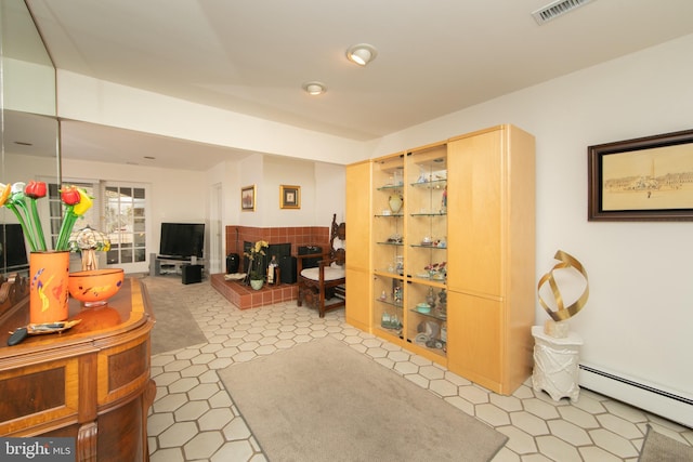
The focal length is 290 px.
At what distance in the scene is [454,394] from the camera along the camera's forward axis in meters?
2.07

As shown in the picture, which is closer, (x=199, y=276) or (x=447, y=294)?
(x=447, y=294)

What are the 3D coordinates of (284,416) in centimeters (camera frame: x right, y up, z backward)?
(-40, -118, -184)

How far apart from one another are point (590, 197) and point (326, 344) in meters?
2.52

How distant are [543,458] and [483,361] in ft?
2.26

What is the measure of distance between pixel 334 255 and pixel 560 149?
9.06 ft

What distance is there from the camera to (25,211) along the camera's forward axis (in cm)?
110

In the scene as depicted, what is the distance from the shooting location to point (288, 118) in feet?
9.90

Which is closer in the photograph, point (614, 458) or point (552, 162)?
point (614, 458)

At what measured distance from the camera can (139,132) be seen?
241 cm

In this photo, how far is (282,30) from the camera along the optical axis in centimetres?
168

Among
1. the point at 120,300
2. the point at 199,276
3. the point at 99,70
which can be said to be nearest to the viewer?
the point at 120,300

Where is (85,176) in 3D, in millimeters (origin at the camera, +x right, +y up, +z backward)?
(-5009, 1037, -5504)

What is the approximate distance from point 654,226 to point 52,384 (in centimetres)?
312

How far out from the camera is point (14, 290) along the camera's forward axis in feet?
4.06

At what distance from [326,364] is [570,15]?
286cm

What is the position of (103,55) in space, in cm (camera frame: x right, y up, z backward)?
(-163, 118, -193)

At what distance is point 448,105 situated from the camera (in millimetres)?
2721

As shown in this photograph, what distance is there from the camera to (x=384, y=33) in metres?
1.70

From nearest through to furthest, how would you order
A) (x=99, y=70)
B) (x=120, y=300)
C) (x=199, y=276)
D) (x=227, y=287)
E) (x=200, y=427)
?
(x=120, y=300)
(x=200, y=427)
(x=99, y=70)
(x=227, y=287)
(x=199, y=276)

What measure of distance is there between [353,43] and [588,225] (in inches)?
83.2

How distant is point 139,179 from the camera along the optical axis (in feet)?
19.7

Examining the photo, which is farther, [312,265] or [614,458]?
[312,265]
